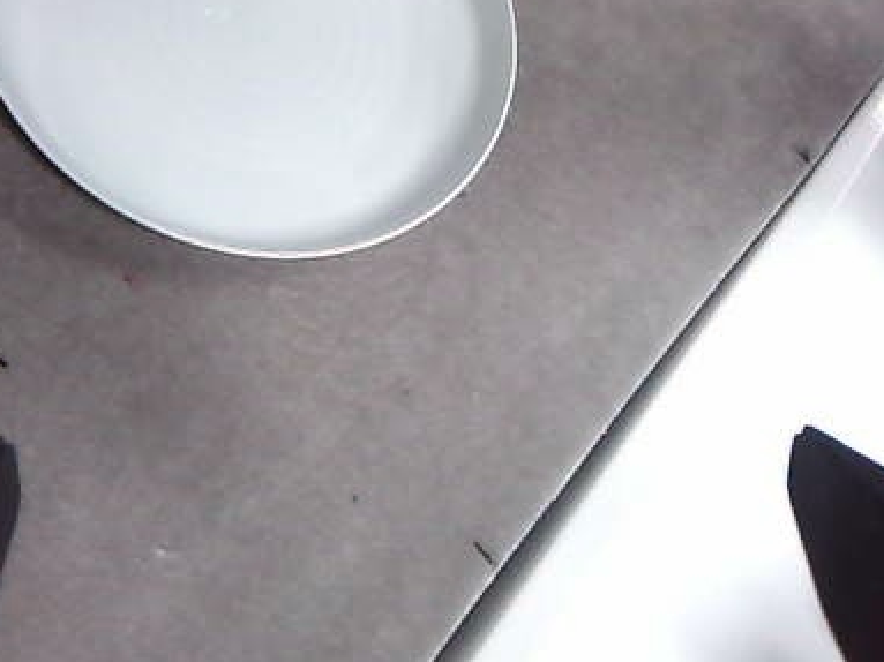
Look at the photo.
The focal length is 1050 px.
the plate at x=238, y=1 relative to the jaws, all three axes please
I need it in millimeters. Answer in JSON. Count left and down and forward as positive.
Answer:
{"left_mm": 60, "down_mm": -11, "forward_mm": 263}
